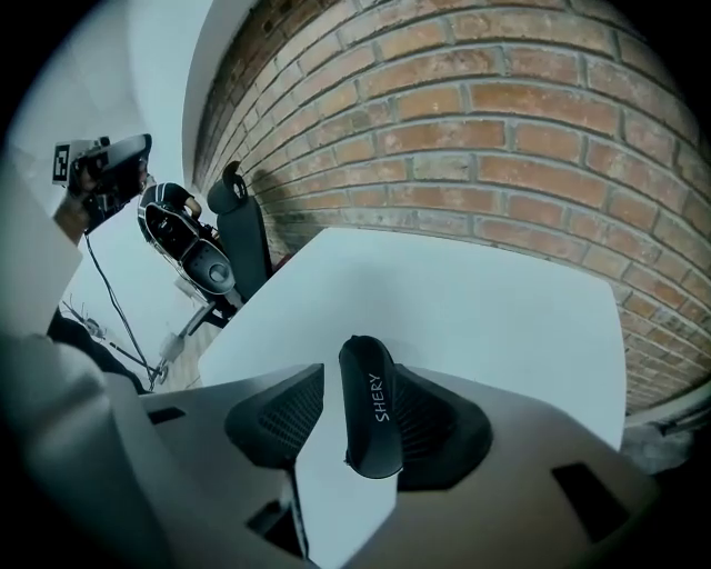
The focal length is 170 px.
Depth comparison between the point at (318, 379) and the point at (329, 156): which is farther?
point at (329, 156)
which one is more distant the point at (414, 257) or the point at (214, 307)
point at (214, 307)
Tell me the distance between the camera and the point at (403, 251). [metres] Digits only.
0.380
what is distance between the point at (313, 136) and the point at (414, 257)
[metres] Digits only.
0.399
Who's farther from the camera here, the point at (313, 136) or the point at (396, 160)?
point at (313, 136)
Could you tell me how far apart the point at (214, 307) and the point at (396, 160) really are (metres)? Digits only.
1.071
